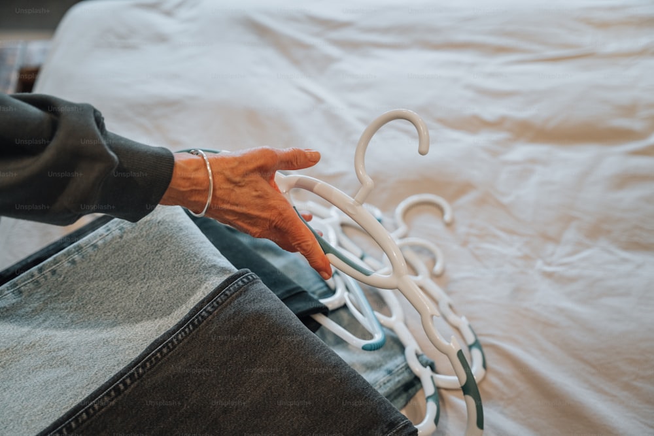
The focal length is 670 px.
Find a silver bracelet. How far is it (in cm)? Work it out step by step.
Location: (210, 182)
Edge pixels: (203, 151), (203, 216)
Apparent size = 216 − 151 = 65 px
Real size ≈ 6.1 cm
Depth = focal length × real size / apparent size = 670 × 6.1 / 65 = 62.9 cm
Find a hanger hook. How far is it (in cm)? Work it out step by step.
Location: (369, 136)
Edge pixels: (354, 200), (414, 112)
Apparent size = √((414 − 354)² + (200 − 112)²) = 107 px
Real size ≈ 9.9 cm
Depth = focal length × real size / apparent size = 670 × 9.9 / 107 = 62.0 cm
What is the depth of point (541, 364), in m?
0.687
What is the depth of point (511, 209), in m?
0.824
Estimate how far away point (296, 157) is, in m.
0.638
